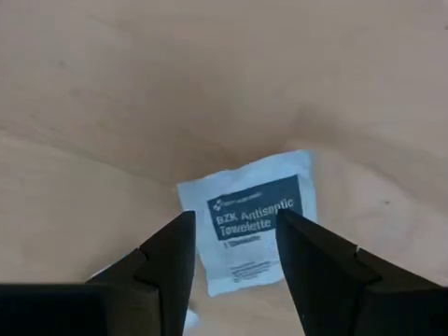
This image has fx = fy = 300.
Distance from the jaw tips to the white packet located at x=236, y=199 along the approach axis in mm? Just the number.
11
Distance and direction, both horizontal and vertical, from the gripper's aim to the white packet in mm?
1 right and 3 up
